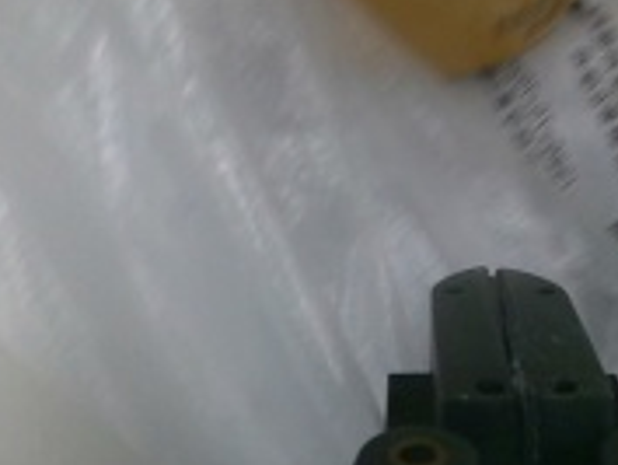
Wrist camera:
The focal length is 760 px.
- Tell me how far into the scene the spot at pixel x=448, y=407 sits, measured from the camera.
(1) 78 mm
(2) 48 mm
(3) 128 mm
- 1
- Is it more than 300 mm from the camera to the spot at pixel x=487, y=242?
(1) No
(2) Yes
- 1
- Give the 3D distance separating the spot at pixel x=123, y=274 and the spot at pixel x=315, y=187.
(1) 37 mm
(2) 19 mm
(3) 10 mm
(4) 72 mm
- 1
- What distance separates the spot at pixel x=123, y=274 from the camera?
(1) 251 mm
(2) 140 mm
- 2
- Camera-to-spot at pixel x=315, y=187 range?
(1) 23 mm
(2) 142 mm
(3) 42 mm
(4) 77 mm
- 2
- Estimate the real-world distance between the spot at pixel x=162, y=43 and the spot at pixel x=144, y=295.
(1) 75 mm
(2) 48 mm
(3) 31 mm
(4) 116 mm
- 2
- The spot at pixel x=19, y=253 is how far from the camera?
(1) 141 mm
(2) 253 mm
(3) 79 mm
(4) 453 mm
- 1
